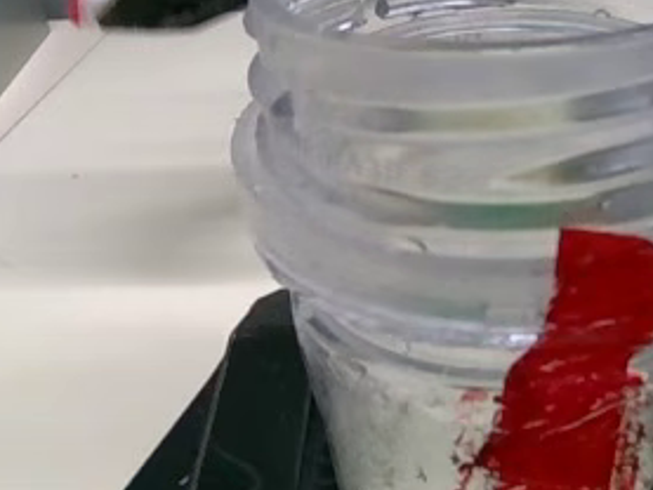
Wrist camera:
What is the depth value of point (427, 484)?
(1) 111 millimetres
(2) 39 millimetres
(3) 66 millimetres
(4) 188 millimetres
(3)
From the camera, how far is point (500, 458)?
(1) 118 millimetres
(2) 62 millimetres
(2)
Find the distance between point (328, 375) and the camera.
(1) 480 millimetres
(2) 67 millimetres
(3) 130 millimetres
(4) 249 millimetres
(2)
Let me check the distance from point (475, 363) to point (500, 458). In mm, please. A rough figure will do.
7 millimetres
